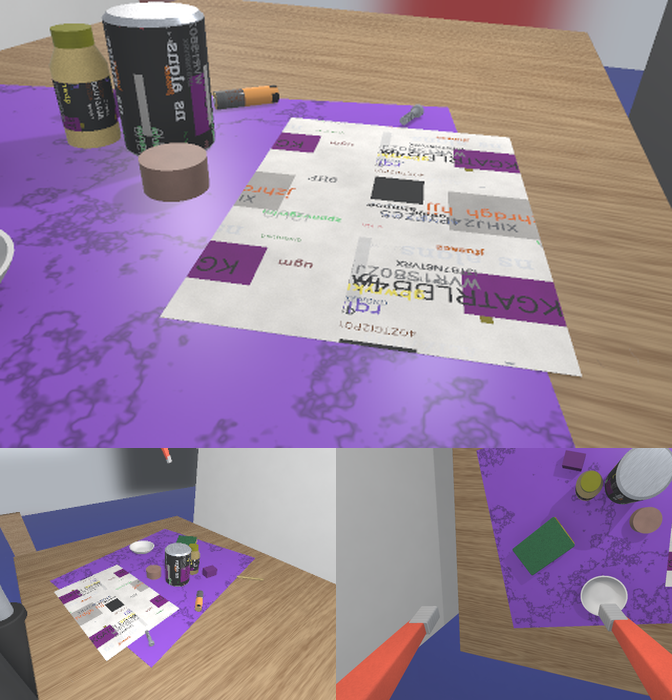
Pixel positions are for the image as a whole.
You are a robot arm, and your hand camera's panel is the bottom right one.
- side shift to align with the bowl: Right: 186 millimeters.
- finger-to-cylinder located at [646, 519] gap: 342 millimeters.
- fingertips → the block located at [573, 460]: 338 millimeters.
- gripper aim correction toward the can located at [641, 474]: Right: 171 millimeters, then up: 88 millimeters.
